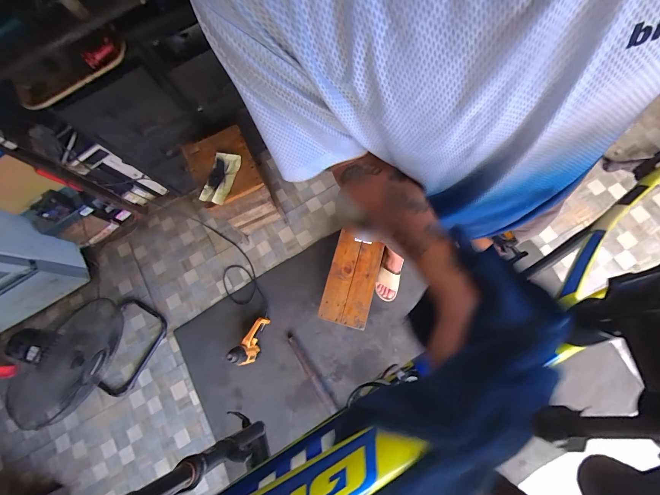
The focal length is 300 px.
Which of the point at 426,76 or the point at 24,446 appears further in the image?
the point at 24,446

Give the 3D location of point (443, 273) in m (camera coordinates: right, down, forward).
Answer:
(0.119, 0.027, 0.317)

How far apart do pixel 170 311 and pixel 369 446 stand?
1510 mm

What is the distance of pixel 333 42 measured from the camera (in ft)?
0.710

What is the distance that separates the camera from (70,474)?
1.331m

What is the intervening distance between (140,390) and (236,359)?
0.604 metres

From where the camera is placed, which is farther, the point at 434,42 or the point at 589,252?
the point at 589,252

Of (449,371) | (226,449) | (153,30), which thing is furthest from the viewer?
(153,30)

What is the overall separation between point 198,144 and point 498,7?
1297 mm

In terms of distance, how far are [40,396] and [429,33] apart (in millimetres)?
1459

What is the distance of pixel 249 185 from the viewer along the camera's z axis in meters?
1.209

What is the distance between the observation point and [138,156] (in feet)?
4.628

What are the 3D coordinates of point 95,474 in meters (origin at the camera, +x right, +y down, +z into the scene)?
(-1.041, 1.007, 1.338)

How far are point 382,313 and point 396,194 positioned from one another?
114.6 cm

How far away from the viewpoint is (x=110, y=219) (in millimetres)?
1552

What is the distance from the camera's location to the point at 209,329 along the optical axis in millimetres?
1487

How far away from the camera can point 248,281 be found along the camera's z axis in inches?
61.14

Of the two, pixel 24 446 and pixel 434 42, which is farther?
pixel 24 446

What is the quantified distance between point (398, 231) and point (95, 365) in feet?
4.434

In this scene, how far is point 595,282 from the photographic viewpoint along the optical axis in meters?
1.410

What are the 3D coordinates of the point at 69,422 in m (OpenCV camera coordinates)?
(-1.168, 0.784, 1.351)

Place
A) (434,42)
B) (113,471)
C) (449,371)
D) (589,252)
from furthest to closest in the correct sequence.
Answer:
(113,471) > (589,252) > (449,371) > (434,42)

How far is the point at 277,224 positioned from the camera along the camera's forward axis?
1602mm
